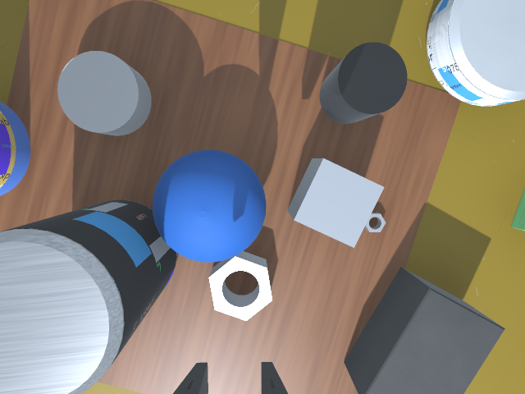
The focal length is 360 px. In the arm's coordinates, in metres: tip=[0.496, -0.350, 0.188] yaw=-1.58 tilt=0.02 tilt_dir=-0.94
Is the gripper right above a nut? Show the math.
Nut: pixel (238, 301)
Spot straight below the gripper: (242, 279)
Offset right in the picture ≈ -0.003 m
Offset up in the picture ≈ -0.011 m
Picture right, in the arm's axes = (cos(yaw), sin(yaw)) = (cos(-1.58), sin(-1.58)) = (-0.009, -1.000)
Picture up, in the arm's axes = (-sin(yaw), cos(yaw)) = (1.000, -0.009)
Move = offset right * picture right + offset up * picture up = -0.003 * (-0.009, -1.000) + (-0.011) * (1.000, -0.009) = (-0.011, 0.003) m
Goal = tip + move = (0.496, -0.350) + (-0.011, 0.003) = (0.485, -0.347) m
Length of the move = sqrt((-0.011)^2 + 0.003^2) = 0.011 m
Lined up (within 0.02 m)? 0.011 < 0.02, so yes
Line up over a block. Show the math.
Block: pixel (420, 341)
Spot straight below the gripper: (242, 279)
Offset right in the picture ≈ 0.108 m
Offset up in the picture ≈ -0.024 m
Picture right, in the arm's axes = (cos(yaw), sin(yaw)) = (cos(-1.58), sin(-1.58)) = (-0.009, -1.000)
Picture up, in the arm's axes = (-sin(yaw), cos(yaw)) = (1.000, -0.009)
Move = offset right * picture right + offset up * picture up = 0.108 * (-0.009, -1.000) + (-0.024) * (1.000, -0.009) = (-0.025, -0.108) m
Goal = tip + move = (0.496, -0.350) + (-0.025, -0.108) = (0.471, -0.458) m
Length of the move = sqrt((-0.025)^2 + (-0.108)^2) = 0.111 m
Lined up before the move (within 0.02 m)? 0.111 >= 0.02, so no
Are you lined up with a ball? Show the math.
Ball: pixel (209, 206)
Spot straight below the gripper: (242, 279)
Offset right in the picture ≈ -0.015 m
Offset up in the picture ≈ 0.062 m
Picture right, in the arm's axes = (cos(yaw), sin(yaw)) = (cos(-1.58), sin(-1.58)) = (-0.009, -1.000)
Picture up, in the arm's axes = (-sin(yaw), cos(yaw)) = (1.000, -0.009)
Move = offset right * picture right + offset up * picture up = -0.015 * (-0.009, -1.000) + 0.062 * (1.000, -0.009) = (0.062, 0.014) m
Goal = tip + move = (0.496, -0.350) + (0.062, 0.014) = (0.558, -0.336) m
Length of the move = sqrt(0.062^2 + 0.014^2) = 0.064 m
Lined up (within 0.02 m)? 0.064 >= 0.02, so no
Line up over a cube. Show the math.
Cube: pixel (335, 201)
Spot straight below the gripper: (242, 279)
Offset right in the picture ≈ 0.055 m
Offset up in the picture ≈ 0.061 m
Picture right, in the arm's axes = (cos(yaw), sin(yaw)) = (cos(-1.58), sin(-1.58)) = (-0.009, -1.000)
Picture up, in the arm's axes = (-sin(yaw), cos(yaw)) = (1.000, -0.009)
Move = offset right * picture right + offset up * picture up = 0.055 * (-0.009, -1.000) + 0.061 * (1.000, -0.009) = (0.061, -0.056) m
Goal = tip + move = (0.496, -0.350) + (0.061, -0.056) = (0.557, -0.406) m
Length of the move = sqrt(0.061^2 + (-0.056)^2) = 0.083 m
Lined up before the move (within 0.02 m)? 0.083 >= 0.02, so no
